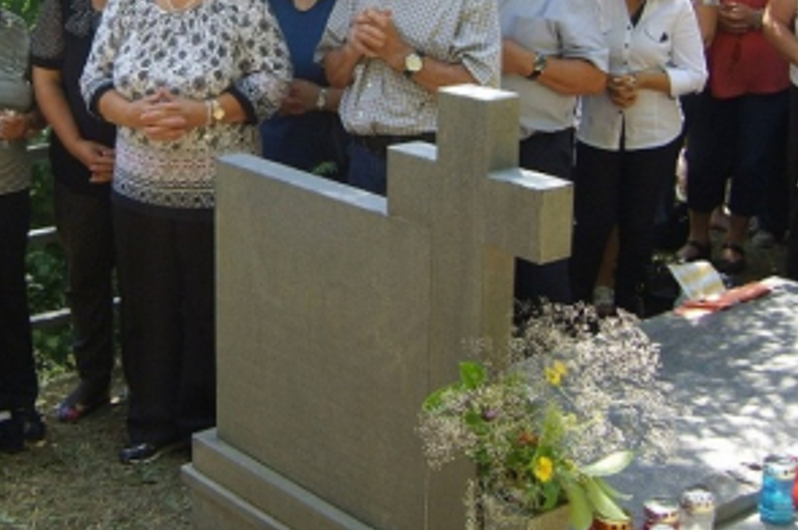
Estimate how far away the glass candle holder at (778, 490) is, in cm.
371.9
